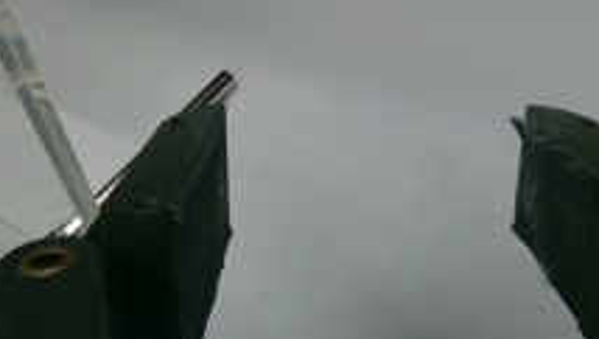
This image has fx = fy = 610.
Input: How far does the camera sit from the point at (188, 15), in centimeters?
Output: 21 centimeters.
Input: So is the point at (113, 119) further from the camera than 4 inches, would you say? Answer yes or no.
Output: Yes.
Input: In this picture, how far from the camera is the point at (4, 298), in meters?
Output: 0.06 meters.
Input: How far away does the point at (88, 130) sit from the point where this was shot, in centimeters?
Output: 19 centimeters.
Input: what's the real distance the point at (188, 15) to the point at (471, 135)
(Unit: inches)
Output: 4 inches.
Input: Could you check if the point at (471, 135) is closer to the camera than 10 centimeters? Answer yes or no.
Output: No.
